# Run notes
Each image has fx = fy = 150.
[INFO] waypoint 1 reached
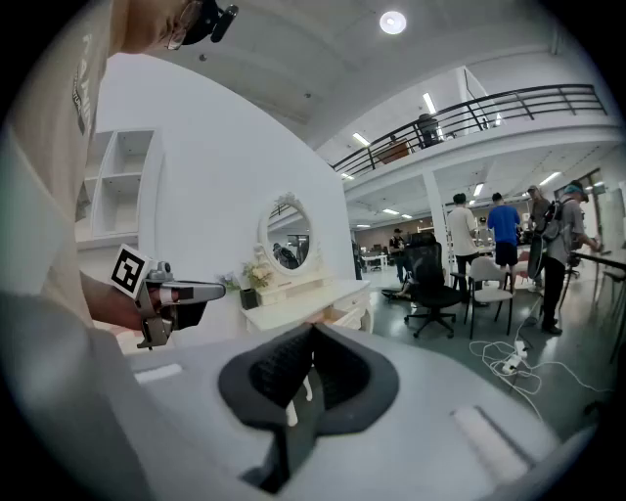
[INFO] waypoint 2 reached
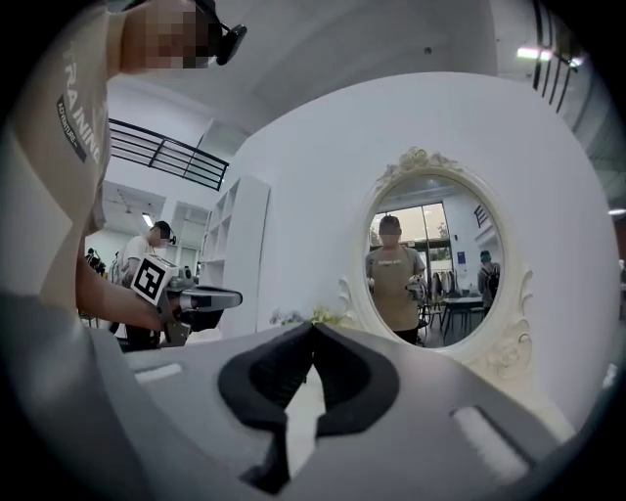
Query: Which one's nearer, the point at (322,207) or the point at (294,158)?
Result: point at (322,207)
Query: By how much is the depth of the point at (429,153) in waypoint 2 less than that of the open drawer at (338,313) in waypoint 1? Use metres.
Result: 0.58
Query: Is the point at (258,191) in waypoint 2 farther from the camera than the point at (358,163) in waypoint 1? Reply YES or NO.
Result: NO
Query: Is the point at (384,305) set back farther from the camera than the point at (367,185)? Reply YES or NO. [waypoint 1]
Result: NO
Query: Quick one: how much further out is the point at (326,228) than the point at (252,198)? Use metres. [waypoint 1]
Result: 0.50
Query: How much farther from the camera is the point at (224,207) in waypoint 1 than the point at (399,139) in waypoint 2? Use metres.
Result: 0.43
